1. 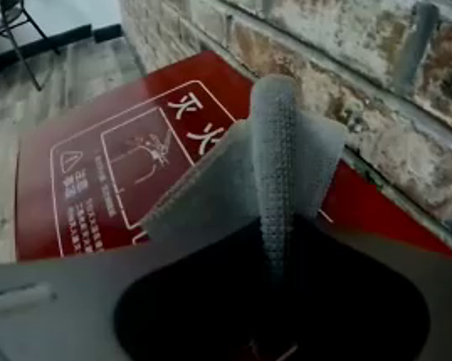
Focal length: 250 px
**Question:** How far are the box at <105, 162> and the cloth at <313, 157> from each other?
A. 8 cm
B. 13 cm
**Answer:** B. 13 cm

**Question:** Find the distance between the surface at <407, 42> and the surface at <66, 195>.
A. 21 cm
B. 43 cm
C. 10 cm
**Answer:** A. 21 cm

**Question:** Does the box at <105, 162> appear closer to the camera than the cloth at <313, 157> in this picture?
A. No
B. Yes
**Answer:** A. No

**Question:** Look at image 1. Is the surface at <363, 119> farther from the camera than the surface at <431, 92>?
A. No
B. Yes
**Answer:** B. Yes

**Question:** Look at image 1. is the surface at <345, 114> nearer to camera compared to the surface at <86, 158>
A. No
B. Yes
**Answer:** B. Yes

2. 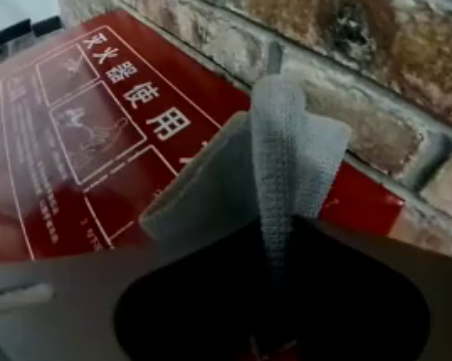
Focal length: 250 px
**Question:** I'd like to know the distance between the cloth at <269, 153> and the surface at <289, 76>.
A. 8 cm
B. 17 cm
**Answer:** A. 8 cm

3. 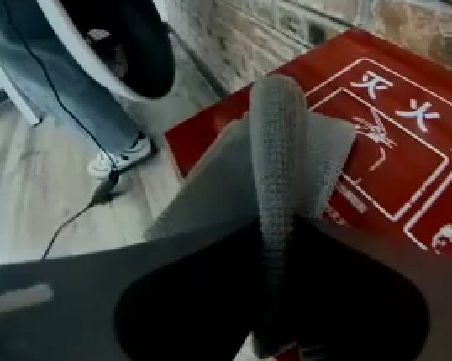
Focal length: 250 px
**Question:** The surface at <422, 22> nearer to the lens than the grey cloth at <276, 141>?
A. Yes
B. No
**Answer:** B. No

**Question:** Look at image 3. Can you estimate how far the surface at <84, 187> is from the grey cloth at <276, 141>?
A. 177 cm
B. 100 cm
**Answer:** B. 100 cm

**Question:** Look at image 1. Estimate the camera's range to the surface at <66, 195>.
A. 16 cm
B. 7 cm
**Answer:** A. 16 cm

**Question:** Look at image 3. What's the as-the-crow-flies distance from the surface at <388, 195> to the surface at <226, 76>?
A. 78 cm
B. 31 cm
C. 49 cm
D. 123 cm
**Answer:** A. 78 cm

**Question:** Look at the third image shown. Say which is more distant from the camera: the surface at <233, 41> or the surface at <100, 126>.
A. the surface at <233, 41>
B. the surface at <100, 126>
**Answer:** B. the surface at <100, 126>

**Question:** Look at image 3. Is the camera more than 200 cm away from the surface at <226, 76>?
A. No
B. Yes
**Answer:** A. No

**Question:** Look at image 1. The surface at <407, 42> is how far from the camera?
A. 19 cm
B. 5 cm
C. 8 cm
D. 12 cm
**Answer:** C. 8 cm

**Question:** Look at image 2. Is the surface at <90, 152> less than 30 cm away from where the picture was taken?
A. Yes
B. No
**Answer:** A. Yes

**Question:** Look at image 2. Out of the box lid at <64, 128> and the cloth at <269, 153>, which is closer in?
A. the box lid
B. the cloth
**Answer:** B. the cloth

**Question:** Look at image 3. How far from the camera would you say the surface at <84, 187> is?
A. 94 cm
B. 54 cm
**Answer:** A. 94 cm

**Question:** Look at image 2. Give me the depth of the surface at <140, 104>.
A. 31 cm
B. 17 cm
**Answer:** B. 17 cm

